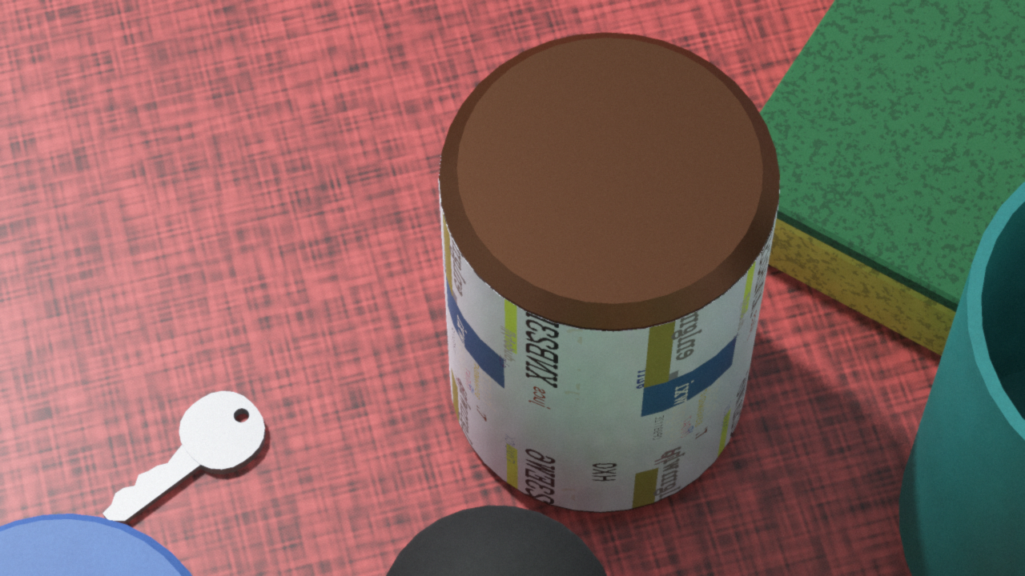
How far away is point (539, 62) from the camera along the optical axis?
0.583m

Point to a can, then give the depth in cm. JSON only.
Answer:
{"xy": [604, 266], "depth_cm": 56.0}

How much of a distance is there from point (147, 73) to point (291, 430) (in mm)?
113

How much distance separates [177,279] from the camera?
2.241 feet

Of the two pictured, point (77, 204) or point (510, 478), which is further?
point (77, 204)

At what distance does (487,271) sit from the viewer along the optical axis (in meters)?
0.563

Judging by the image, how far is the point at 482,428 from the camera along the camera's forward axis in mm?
636

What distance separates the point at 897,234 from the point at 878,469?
0.059 metres

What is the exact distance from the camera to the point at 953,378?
0.570 metres

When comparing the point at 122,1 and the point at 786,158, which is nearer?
the point at 786,158

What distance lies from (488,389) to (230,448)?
8.1 centimetres

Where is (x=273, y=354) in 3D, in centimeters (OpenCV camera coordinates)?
(-6.1, 1.7, 67.3)

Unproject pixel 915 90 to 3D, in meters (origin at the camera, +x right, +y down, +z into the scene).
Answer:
(0.102, -0.050, 0.671)

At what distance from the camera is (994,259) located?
57.8cm

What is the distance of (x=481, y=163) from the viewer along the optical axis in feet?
1.876

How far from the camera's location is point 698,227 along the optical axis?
564mm

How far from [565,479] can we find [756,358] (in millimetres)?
69

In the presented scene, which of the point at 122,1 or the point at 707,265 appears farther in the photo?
the point at 122,1
